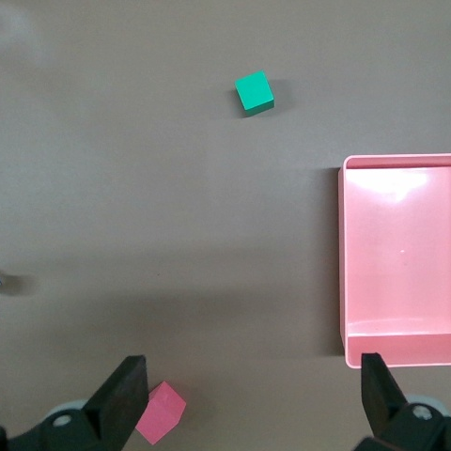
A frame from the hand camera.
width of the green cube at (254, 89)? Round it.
about 5 cm
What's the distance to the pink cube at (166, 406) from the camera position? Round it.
about 61 cm
